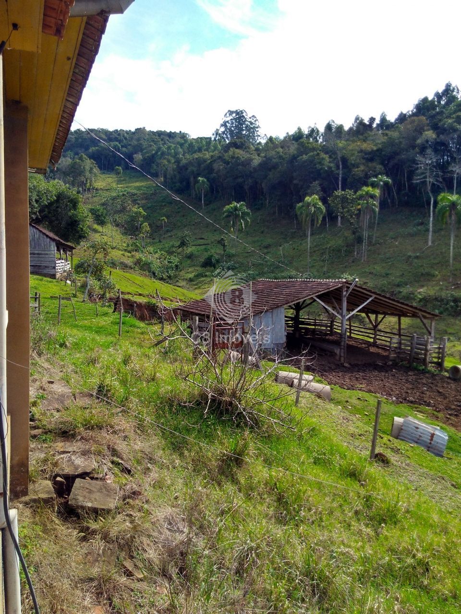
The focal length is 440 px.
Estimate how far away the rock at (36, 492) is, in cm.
384.0
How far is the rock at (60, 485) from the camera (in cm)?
413.3
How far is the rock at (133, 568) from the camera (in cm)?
344.9
